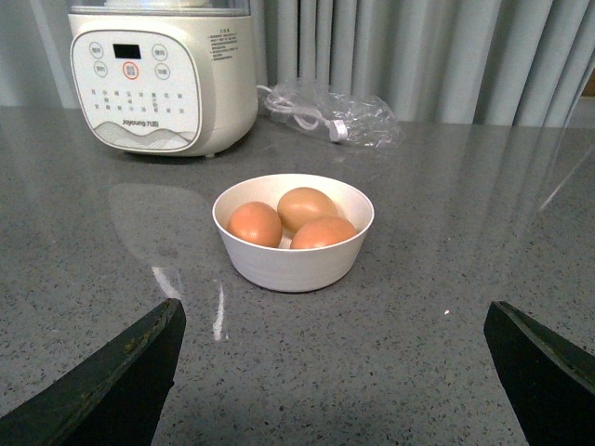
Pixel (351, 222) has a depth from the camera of 12 inches.
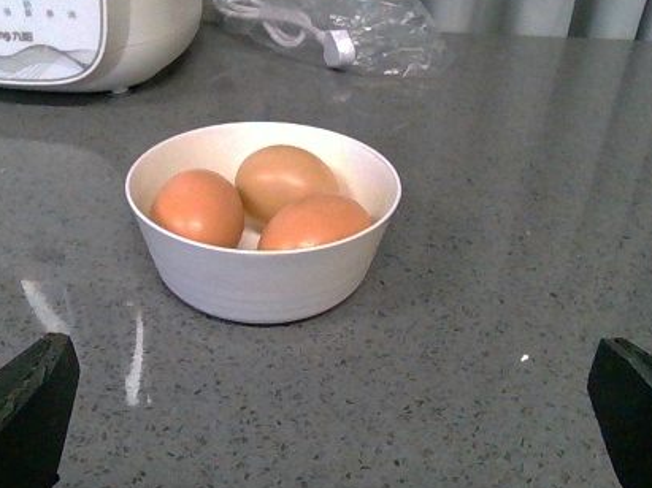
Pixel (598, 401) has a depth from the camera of 4 inches.
